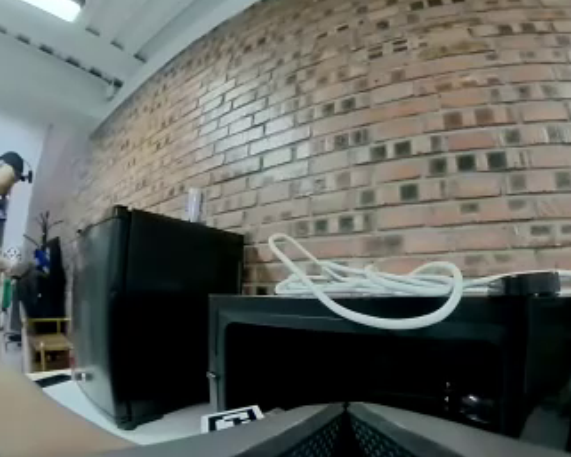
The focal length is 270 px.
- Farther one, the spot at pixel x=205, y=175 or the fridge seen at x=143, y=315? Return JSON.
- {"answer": "spot at pixel x=205, y=175"}
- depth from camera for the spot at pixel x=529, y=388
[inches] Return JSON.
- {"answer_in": 4.0}
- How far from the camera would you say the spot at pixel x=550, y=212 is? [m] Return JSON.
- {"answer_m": 0.400}
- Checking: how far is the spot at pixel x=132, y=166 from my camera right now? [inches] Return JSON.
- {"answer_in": 61.9}
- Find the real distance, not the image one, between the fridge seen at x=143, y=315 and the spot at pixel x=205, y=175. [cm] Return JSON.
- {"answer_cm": 65.2}
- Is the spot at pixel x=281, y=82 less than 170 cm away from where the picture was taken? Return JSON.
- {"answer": true}
